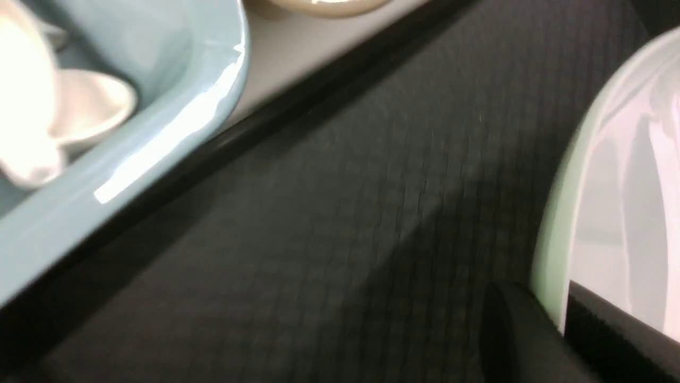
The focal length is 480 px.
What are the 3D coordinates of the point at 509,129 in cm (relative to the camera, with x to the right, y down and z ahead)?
(8.4, -3.4, 24.1)

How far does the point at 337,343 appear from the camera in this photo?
21.1 centimetres

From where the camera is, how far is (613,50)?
262mm

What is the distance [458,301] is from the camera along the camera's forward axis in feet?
0.746

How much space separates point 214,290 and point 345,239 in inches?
2.34

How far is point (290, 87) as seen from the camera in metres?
0.207

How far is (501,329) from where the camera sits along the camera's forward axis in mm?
100

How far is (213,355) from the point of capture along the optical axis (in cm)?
19.7

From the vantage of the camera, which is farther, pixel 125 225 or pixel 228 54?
pixel 125 225

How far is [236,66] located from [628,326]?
0.103 m

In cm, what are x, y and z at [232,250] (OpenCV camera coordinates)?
(-4.6, 2.2, 20.0)

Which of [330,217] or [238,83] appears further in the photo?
[330,217]

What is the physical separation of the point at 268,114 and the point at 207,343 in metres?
0.098

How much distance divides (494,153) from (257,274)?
0.420 feet

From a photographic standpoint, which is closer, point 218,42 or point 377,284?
point 218,42

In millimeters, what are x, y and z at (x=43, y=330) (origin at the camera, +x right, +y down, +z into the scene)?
(-111, 50, 180)

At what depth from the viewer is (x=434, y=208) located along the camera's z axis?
0.227 meters

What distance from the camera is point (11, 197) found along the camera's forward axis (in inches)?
6.09

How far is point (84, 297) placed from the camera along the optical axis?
18.4cm
